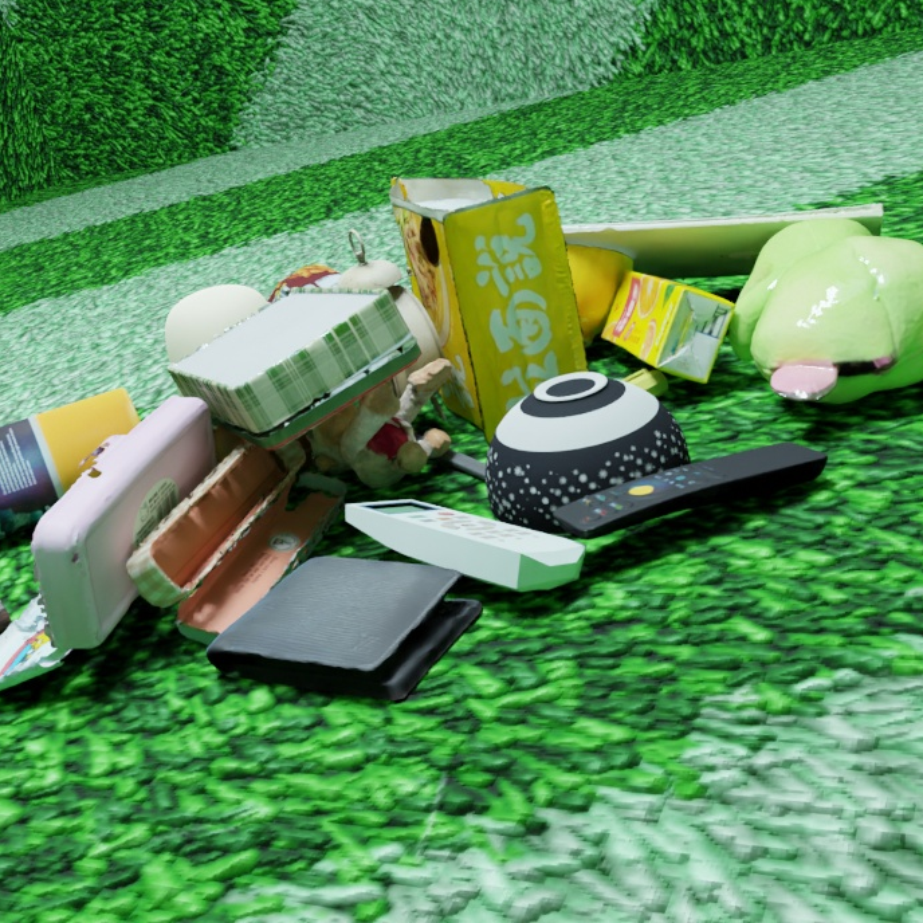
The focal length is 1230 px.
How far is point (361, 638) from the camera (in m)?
0.603
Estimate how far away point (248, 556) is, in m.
0.693
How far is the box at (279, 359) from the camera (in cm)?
78.9
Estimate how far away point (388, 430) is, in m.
0.769
